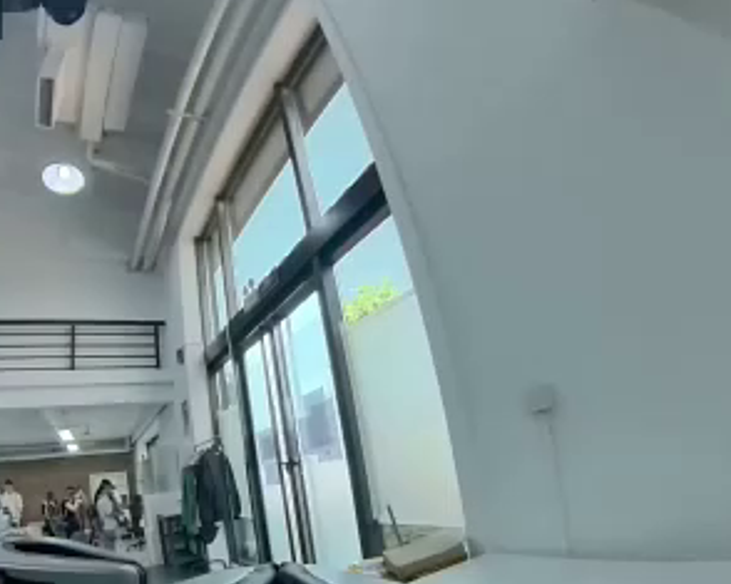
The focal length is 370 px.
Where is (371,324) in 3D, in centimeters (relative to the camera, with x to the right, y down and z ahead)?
(4.1, 19.7, 235.3)

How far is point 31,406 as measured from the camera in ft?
11.154

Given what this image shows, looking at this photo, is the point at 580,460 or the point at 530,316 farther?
the point at 530,316

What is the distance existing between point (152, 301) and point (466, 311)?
4884mm

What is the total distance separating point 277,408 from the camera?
9.882 ft

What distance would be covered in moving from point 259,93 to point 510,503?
3829 mm

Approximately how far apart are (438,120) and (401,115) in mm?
250

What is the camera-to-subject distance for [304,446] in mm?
2675

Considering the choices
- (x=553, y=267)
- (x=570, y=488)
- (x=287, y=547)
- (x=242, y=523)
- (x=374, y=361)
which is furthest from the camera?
(x=242, y=523)

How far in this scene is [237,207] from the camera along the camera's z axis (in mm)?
4308

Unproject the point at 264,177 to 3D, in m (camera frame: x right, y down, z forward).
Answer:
(-0.992, -1.203, 3.814)

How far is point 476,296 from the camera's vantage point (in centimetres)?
140.7

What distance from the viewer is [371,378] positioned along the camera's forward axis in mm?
2295

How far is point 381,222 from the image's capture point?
7.869 ft

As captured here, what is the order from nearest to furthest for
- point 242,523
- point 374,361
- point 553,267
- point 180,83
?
1. point 553,267
2. point 374,361
3. point 242,523
4. point 180,83

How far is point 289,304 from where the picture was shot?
120.52 inches

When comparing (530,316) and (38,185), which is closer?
(530,316)

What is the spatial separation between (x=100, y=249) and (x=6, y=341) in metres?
1.851

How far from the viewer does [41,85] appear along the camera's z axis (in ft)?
8.547

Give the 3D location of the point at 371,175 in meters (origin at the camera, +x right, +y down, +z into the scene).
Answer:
(0.046, -0.693, 2.285)

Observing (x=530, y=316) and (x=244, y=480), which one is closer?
(x=530, y=316)

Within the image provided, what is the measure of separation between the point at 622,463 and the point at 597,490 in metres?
0.112

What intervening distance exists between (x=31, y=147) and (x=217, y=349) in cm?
357.0
